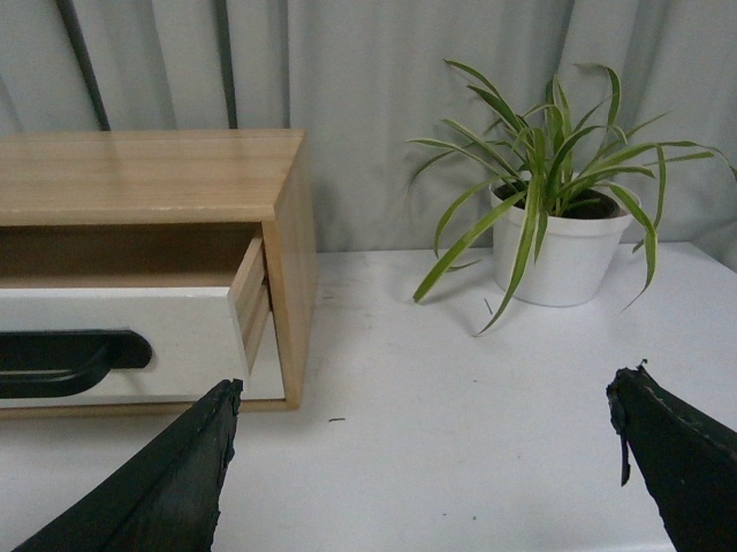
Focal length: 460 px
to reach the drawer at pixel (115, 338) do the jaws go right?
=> No.
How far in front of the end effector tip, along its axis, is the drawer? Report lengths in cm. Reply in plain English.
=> Looking down the gripper's axis, the fingertips are behind the drawer by 13.5 centimetres.
